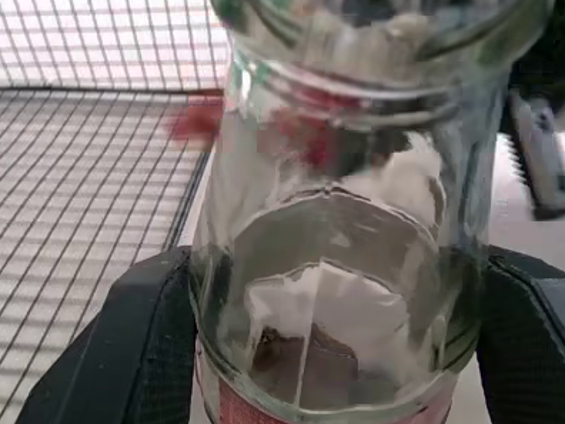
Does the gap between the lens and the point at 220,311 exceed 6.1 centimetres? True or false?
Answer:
True
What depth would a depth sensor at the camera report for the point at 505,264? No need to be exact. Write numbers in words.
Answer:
Eight centimetres
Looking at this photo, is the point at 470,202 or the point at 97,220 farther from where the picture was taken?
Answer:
The point at 97,220
